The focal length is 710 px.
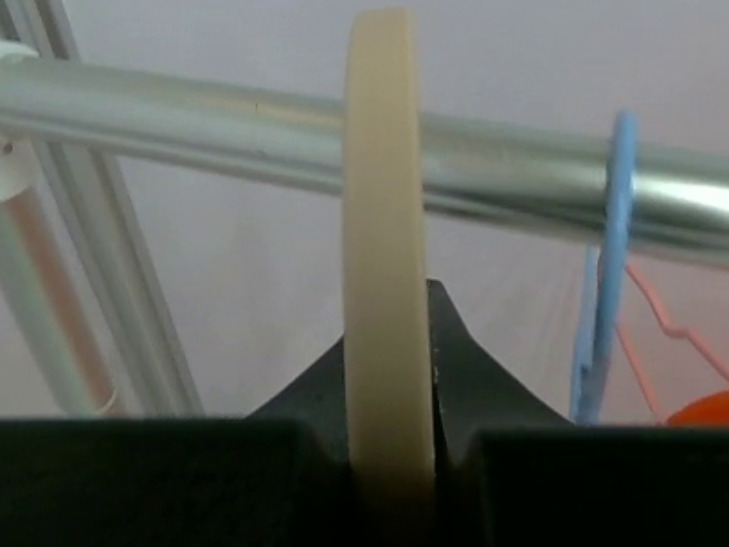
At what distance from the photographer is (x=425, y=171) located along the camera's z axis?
13.2 cm

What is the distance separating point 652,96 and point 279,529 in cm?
35.9

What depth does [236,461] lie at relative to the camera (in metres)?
0.035

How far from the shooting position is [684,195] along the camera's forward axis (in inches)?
4.45

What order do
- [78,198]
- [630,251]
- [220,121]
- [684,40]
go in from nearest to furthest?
1. [630,251]
2. [220,121]
3. [684,40]
4. [78,198]

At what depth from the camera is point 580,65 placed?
1.123 feet

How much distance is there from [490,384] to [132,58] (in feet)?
1.222

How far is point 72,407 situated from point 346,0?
0.745 feet

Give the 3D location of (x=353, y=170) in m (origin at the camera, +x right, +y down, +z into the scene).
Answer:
(-0.001, -0.011, 0.075)

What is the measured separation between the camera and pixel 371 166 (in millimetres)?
75

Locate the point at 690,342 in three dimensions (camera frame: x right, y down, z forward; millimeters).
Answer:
(211, 45, 445)

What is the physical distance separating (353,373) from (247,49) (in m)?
0.345

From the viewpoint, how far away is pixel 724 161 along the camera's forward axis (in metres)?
0.114

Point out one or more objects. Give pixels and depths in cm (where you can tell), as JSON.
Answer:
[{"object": "bare beige hanger", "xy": [384, 229]}, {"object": "rail", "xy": [195, 130], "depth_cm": 15.0}, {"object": "blue hanger", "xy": [614, 247]}]

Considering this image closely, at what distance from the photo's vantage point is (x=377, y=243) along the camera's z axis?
73 millimetres

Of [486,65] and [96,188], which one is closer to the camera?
[486,65]

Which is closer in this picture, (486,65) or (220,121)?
(220,121)

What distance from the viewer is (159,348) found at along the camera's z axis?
1.810 ft
